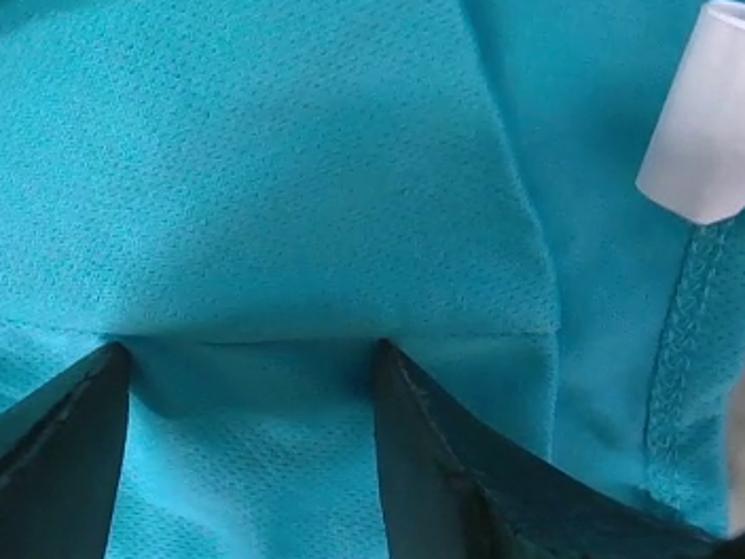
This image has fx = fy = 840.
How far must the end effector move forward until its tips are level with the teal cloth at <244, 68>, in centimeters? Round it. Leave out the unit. 2
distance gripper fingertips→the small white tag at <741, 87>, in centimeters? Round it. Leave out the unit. 9
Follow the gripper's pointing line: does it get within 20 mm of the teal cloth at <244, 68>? nope
